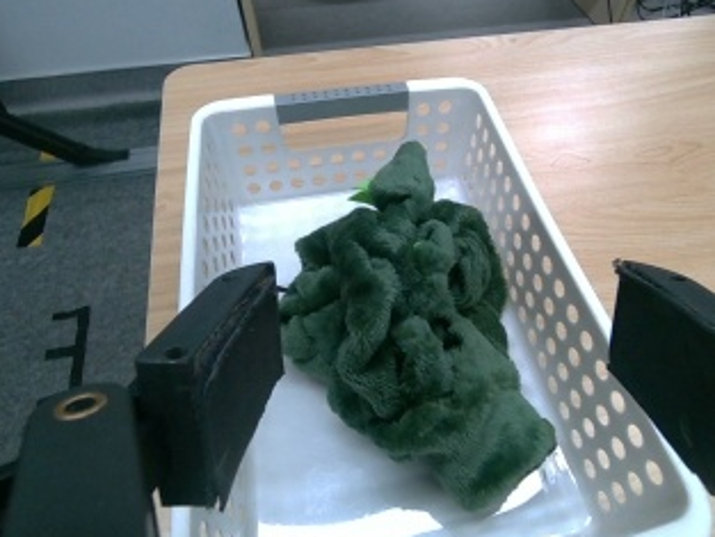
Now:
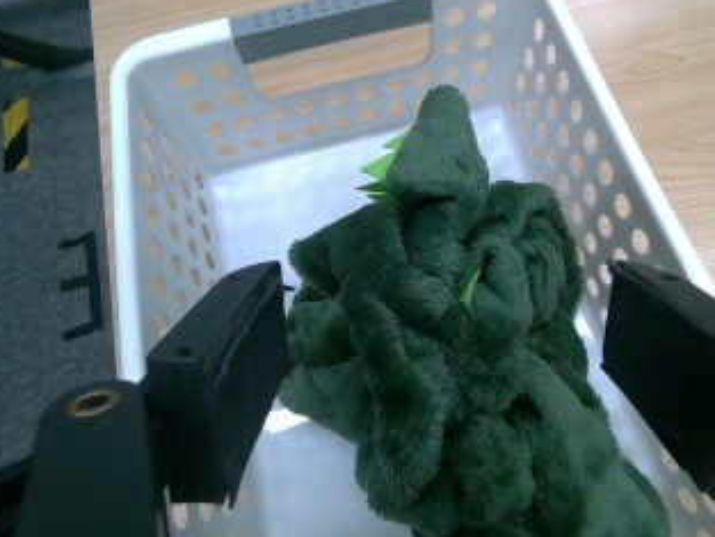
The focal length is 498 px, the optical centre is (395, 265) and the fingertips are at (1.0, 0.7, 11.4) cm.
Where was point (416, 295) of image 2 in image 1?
[381, 239]
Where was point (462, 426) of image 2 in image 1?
[403, 316]
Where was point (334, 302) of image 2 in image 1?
[326, 266]
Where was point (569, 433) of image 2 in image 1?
[481, 353]
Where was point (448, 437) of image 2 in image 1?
[393, 321]
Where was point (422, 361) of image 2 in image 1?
[381, 269]
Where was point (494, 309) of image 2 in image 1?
[428, 246]
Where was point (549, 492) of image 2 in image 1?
[461, 378]
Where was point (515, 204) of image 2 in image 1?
[452, 211]
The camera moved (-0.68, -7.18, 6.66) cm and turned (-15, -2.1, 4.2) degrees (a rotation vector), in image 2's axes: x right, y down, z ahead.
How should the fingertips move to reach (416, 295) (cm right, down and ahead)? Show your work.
Same point in image 1: (381, 239)
Lens distortion: small
Corrected for the turn = (381, 239) rotated by (15, 2.1, -4.2) degrees = (392, 104)
Shift in y = 104 - 295 = -191 px
Pixels from centre = 104 - 265 = -161 px
Depth = (focal length · move down - pixels from centre · move ahead) / shift = (498 · (-7.18) - (-161) · 6.66) / (-191) = (-3575.64 - (-1072.26)) / (-191) = -2503.38 / (-191) = 13.1 cm
Right of the camera = (x - centre x) · depth / focal length = (416 - 395) · 13.1 / 498 = 0.6 cm
Down from the camera = (y - centre y) · depth / focal length = (295 - 265) · 13.1 / 498 = 0.8 cm
From the fingertips = (right, down, depth) - fingertips = (0.6, 0.8, 13.1) - (1.0, 0.7, 11.4) = (-0.4, 0.1, 1.7) cm
Between the fingers? no
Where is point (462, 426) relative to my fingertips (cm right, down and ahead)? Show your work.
Same point in image 1: (403, 316)
Lens distortion: small
Corrected for the turn = (403, 316) rotated by (15, 2.1, -4.2) degrees = (420, 183)
Shift in y = 183 - 426 = -243 px
Pixels from centre = 183 - 265 = -82 px
Depth = (focal length · move down - pixels from centre · move ahead) / shift = (498 · (-7.18) - (-82) · 6.66) / (-243) = (-3575.64 - (-546.12)) / (-243) = -3029.52 / (-243) = 12.5 cm
Right of the camera = (x - centre x) · depth / focal length = (462 - 395) · 12.5 / 498 = 1.7 cm
Down from the camera = (y - centre y) · depth / focal length = (426 - 265) · 12.5 / 498 = 4.0 cm
From the fingertips = (right, down, depth) - fingertips = (1.7, 4.0, 12.5) - (1.0, 0.7, 11.4) = (0.7, 3.3, 1.1) cm
Between the fingers? no
